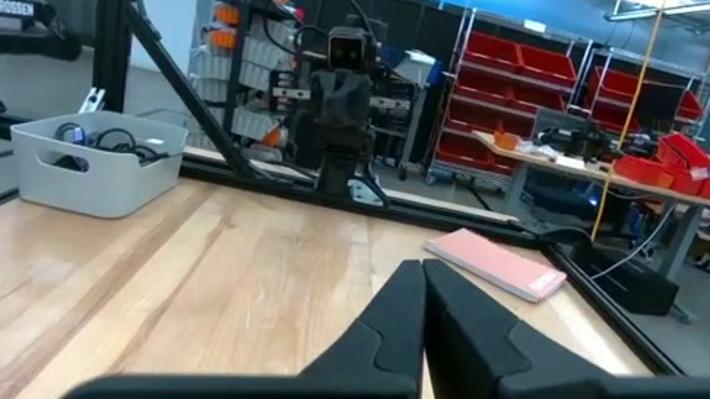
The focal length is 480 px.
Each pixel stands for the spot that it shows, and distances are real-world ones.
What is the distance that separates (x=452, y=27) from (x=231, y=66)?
2.59 m

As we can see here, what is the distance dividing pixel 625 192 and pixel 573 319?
2899 mm

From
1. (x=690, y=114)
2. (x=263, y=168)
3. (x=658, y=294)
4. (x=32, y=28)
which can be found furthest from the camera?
(x=690, y=114)

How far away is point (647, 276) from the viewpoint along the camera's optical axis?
2.73 m

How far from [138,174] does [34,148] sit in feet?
0.35

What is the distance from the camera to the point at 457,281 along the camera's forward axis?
0.09 metres

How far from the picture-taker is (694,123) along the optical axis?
436.6cm

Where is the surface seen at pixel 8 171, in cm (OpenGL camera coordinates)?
(-45.5, 3.7, -63.1)

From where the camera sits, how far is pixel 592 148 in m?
2.77

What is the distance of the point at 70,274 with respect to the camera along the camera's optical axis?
0.43m

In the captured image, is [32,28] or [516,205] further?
[516,205]

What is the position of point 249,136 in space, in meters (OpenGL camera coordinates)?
(-0.633, 0.378, -2.863)

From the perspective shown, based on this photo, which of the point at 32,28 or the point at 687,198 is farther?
the point at 687,198

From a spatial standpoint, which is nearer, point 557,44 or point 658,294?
point 658,294

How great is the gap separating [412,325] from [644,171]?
2966 mm

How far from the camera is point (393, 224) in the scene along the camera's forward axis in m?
0.75

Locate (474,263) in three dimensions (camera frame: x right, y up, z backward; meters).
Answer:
(0.161, -0.087, -0.634)

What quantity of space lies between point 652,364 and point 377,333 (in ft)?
1.77

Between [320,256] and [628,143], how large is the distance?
2.95 m

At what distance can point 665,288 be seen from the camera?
2.70 meters

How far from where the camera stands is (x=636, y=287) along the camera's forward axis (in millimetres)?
2735

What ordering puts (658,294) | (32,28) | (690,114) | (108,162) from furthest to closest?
(690,114) → (658,294) → (32,28) → (108,162)

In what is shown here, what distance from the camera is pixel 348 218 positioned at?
0.73 m
